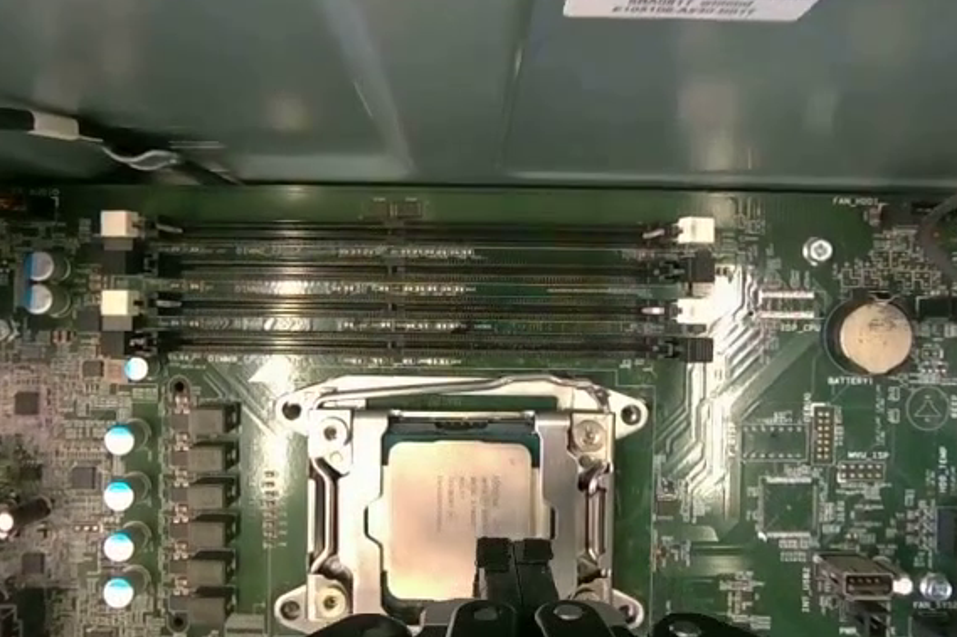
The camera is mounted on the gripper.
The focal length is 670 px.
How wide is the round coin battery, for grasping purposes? 2 cm
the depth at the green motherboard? 19 cm
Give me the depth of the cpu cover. 18 cm
